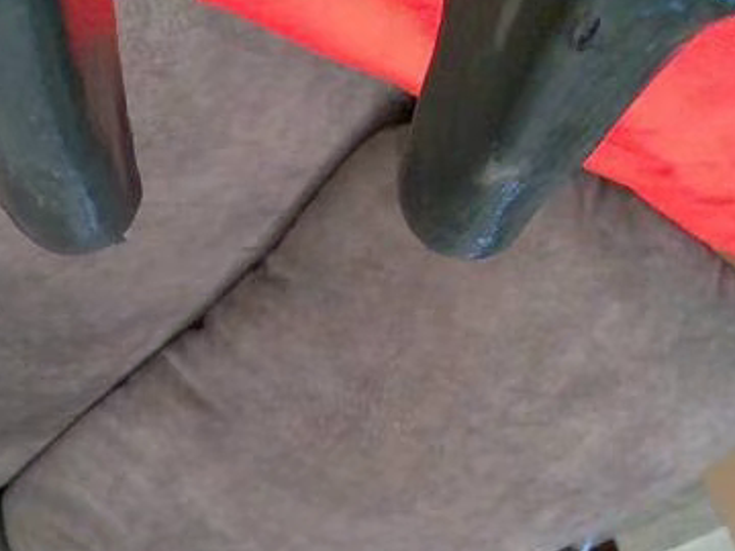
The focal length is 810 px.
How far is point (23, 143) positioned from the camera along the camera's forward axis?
6.7 centimetres

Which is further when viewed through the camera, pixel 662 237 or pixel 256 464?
pixel 256 464

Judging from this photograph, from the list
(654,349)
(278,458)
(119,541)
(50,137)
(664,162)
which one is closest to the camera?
(50,137)

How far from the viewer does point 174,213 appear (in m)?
0.415

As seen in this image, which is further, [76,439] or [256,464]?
[76,439]

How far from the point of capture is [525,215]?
0.299 feet

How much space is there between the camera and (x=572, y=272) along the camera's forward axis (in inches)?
14.88

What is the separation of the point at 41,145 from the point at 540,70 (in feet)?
0.140

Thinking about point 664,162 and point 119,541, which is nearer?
point 664,162

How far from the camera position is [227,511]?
493mm

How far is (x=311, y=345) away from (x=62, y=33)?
371 millimetres

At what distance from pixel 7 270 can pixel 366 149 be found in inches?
7.87

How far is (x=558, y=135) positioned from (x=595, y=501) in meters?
0.427

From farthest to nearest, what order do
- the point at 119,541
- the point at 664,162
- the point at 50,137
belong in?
1. the point at 119,541
2. the point at 664,162
3. the point at 50,137

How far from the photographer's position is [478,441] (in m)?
0.420

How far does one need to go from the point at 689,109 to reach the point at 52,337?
35.5 centimetres

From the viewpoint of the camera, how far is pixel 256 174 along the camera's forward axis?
1.369 ft

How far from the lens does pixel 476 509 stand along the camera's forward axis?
455 mm

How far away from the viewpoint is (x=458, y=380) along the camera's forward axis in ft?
1.319

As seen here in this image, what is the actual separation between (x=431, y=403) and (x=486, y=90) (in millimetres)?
343

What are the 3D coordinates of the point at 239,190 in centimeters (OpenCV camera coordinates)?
(-6.8, -4.4, 42.1)

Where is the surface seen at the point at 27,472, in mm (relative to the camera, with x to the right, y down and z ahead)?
(-265, 155, 602)

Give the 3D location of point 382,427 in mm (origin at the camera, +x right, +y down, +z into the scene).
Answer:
(7, 80, 425)
